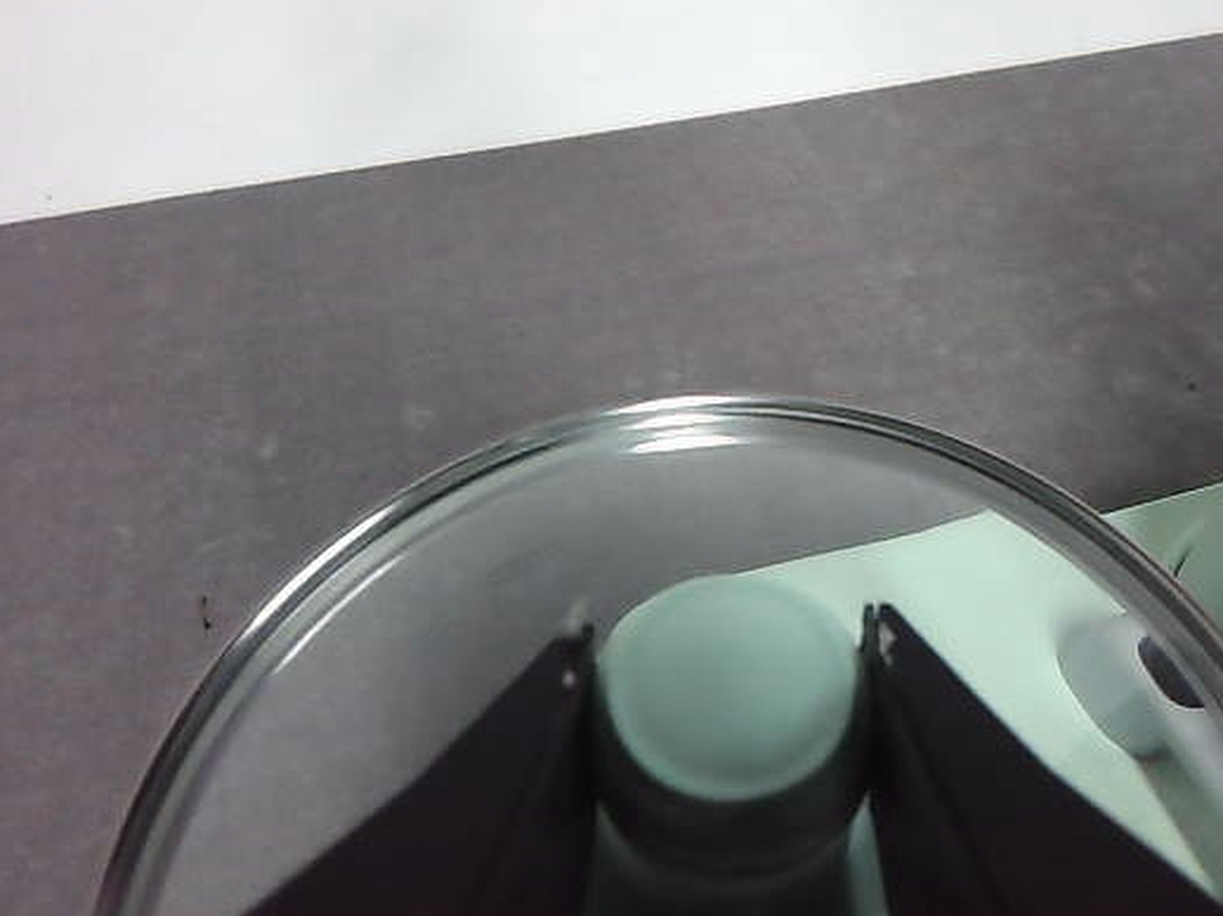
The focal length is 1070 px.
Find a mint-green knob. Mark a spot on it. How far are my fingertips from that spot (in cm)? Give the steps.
Where the fingertips would meet: at (739, 650), depth ~ 12.3 cm
Mint-green knob: at (730, 704), depth ~ 10.8 cm
Ahead = object depth - fingertip depth = 10.8 - 12.3 = -1.5 cm
Right of the fingertips ~ -0.1 cm
Down from the fingertips ~ 0.2 cm
Straight-line distance = sqrt(ahead**2 + right**2 + down**2) = sqrt((-1.5)**2 + (-0.1)**2 + 0.2**2) = 1.5 cm
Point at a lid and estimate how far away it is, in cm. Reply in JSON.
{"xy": [846, 508], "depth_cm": 18.6}
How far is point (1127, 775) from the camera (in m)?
0.30
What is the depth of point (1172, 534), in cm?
39.8
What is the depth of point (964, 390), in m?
0.52
